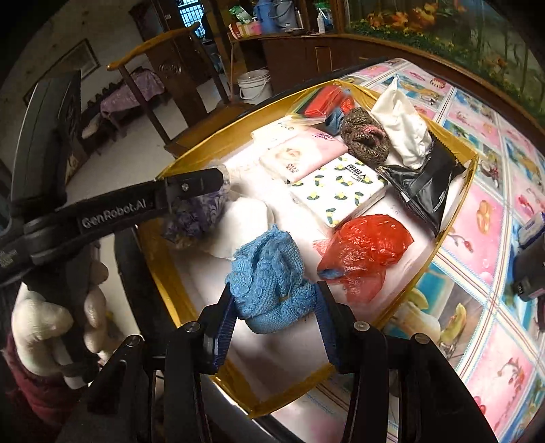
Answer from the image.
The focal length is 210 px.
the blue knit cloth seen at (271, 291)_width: 0.042m.
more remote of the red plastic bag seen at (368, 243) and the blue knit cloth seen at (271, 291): The red plastic bag.
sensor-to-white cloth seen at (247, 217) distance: 0.172m.
